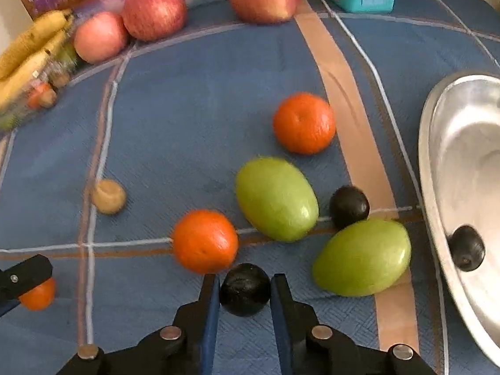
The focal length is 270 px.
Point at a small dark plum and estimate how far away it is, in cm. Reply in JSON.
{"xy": [245, 295], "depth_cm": 12.2}
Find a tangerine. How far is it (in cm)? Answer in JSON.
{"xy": [39, 298], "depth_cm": 14.3}
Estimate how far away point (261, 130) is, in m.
0.19
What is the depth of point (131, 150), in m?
0.21
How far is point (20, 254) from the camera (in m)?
0.20
